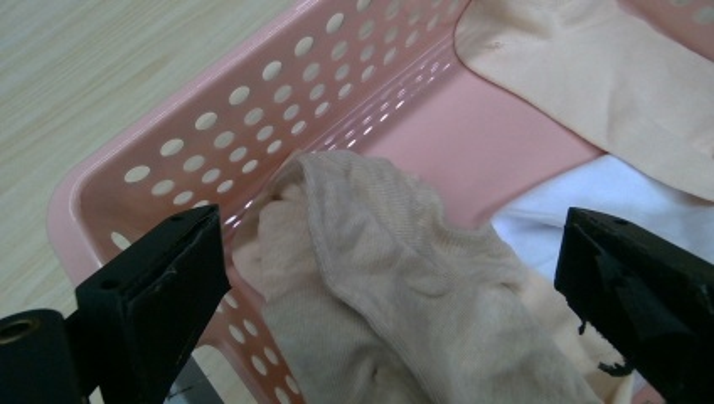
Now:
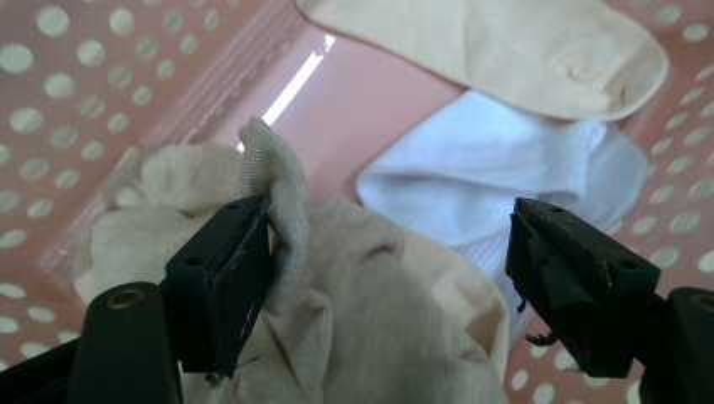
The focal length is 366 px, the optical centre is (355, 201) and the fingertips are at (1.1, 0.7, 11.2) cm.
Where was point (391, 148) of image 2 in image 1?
[526, 194]
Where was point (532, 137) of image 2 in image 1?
[669, 211]
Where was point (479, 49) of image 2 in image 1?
[623, 119]
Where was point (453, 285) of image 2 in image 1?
[575, 334]
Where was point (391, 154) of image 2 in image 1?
[526, 199]
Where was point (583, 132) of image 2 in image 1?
out of view
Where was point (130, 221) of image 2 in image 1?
[295, 211]
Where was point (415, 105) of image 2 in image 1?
[551, 158]
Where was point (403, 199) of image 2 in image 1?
[533, 243]
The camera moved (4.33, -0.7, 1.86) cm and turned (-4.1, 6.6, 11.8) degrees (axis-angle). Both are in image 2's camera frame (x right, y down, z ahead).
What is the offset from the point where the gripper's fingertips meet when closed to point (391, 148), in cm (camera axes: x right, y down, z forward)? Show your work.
Same point in image 1: (526, 194)
Lens distortion: small
Corrected for the turn = (526, 194) rotated by (4.1, -6.6, -11.8) degrees = (471, 139)
Parallax in x = 471 - 391 = 80 px
Pixels from centre = 471 - 355 = 116 px
Depth = (focal length * move right - pixels from centre * move ahead) / parallax = (366 * 4.33 - 116 * 1.86) / 80 = (1584.78 - 215.76) / 80 = 1369.02 / 80 = 17.1 cm
Right of the camera = (x - centre x) * depth / focal length = (391 - 355) * 17.1 / 366 = 1.7 cm
Down from the camera = (y - centre y) * depth / focal length = (148 - 201) * 17.1 / 366 = -2.5 cm
Offset = (right, down, depth) - fingertips = (1.7, -2.5, 17.1) - (1.1, 0.7, 11.2) = (0.6, -3.2, 5.9) cm
If I closed now, would that point be between the fingertips? no
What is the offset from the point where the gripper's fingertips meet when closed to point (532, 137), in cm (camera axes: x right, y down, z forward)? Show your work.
Same point in image 1: (669, 211)
Lens distortion: small
Corrected for the turn = (669, 211) rotated by (4.1, -6.6, -11.8) degrees = (597, 130)
Parallax in x = 597 - 532 = 65 px
Pixels from centre = 597 - 355 = 242 px
Depth = (focal length * move right - pixels from centre * move ahead) / parallax = (366 * 4.33 - 242 * 1.86) / 65 = (1584.78 - 450.12) / 65 = 1134.66 / 65 = 17.5 cm
Right of the camera = (x - centre x) * depth / focal length = (532 - 355) * 17.5 / 366 = 8.5 cm
Down from the camera = (y - centre y) * depth / focal length = (137 - 201) * 17.5 / 366 = -3.1 cm
Offset = (right, down, depth) - fingertips = (8.5, -3.1, 17.5) - (1.1, 0.7, 11.2) = (7.4, -3.8, 6.3) cm
If I closed now, would that point be between the fingertips? no
